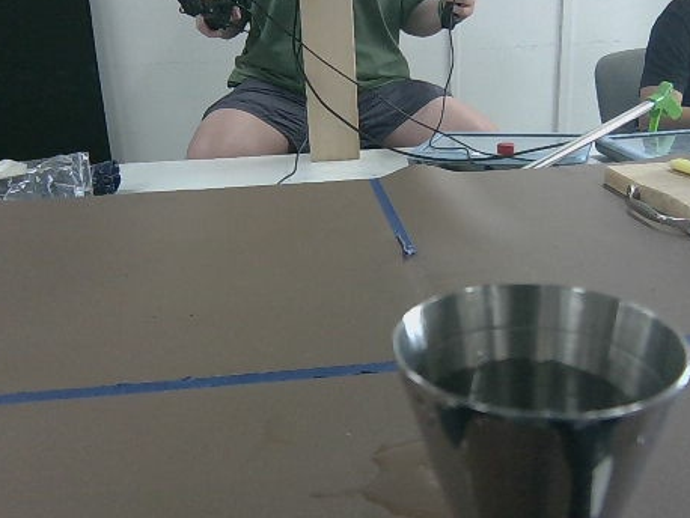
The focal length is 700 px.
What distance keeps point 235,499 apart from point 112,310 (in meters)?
0.208

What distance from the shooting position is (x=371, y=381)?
0.336m

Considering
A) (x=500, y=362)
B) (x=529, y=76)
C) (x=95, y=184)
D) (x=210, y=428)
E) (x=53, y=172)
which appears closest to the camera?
(x=500, y=362)

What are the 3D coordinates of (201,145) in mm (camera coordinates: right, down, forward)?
(-298, -237, 1459)

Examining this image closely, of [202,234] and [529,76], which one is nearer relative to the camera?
[202,234]

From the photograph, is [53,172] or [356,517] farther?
[53,172]

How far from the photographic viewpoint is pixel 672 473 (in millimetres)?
259

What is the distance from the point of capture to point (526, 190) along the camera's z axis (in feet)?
2.143

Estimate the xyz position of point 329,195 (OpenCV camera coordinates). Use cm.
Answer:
(-1.5, -6.1, 67.1)

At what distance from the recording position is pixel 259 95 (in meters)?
1.570

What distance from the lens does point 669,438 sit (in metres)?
0.279

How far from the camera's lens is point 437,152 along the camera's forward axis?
1202mm

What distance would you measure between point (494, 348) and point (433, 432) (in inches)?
1.18

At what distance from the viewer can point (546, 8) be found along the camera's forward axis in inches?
99.80

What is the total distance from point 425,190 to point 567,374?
547 mm

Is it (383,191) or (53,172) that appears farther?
(53,172)

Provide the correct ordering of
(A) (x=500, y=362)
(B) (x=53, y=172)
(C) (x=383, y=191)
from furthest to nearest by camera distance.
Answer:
(B) (x=53, y=172), (C) (x=383, y=191), (A) (x=500, y=362)

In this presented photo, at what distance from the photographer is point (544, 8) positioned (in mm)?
2535

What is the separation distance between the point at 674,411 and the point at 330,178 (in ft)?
3.041

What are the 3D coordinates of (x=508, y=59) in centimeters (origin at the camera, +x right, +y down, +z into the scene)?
(61.4, -75.0, 258.8)

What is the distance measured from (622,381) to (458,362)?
0.029 metres

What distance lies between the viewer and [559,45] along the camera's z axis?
2584 millimetres

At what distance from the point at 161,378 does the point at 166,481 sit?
83 mm
